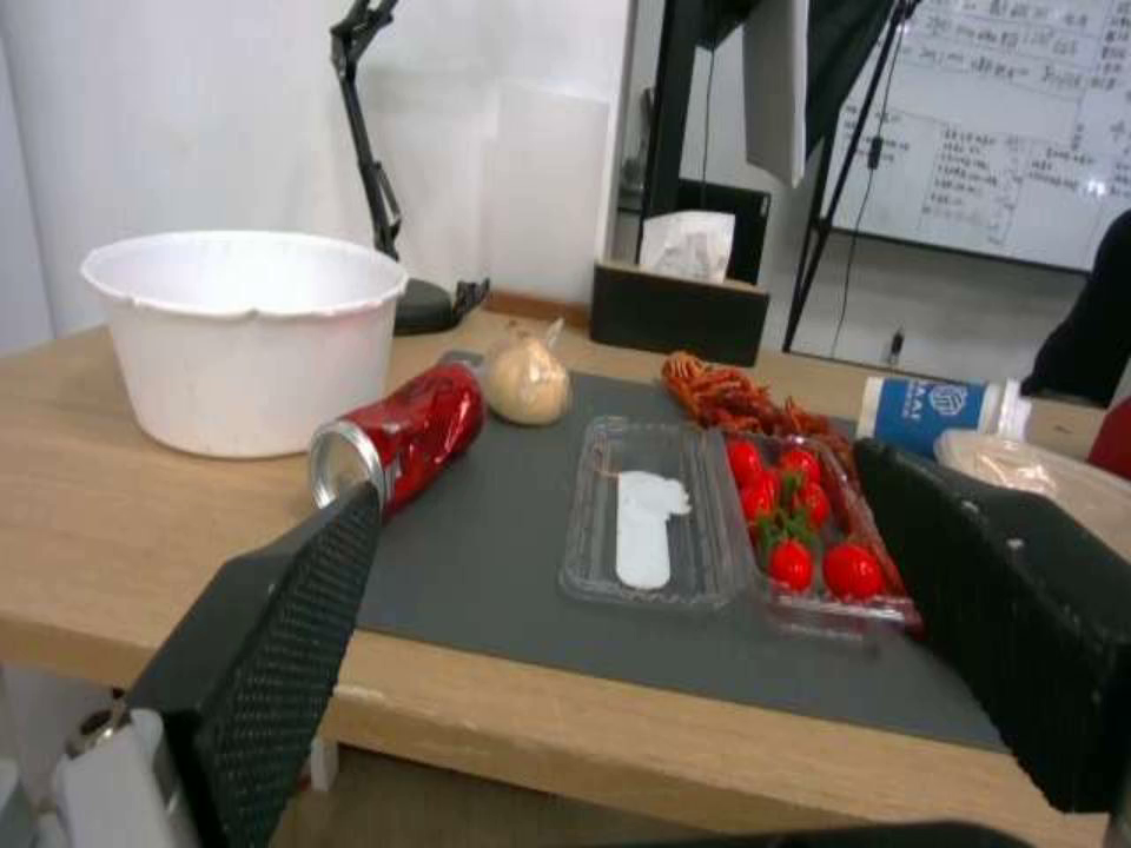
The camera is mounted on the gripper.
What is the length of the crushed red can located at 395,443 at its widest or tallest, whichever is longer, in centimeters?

13.8

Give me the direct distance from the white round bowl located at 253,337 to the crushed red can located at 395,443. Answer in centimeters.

11.6

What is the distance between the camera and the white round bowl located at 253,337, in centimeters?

37.9

